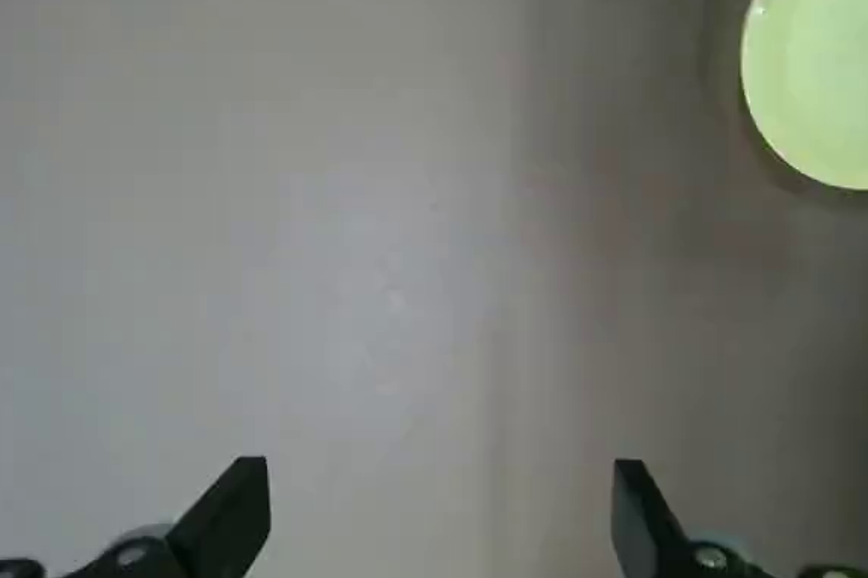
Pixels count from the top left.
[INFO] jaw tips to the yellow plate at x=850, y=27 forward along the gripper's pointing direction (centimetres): 26
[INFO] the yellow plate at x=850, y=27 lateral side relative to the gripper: right
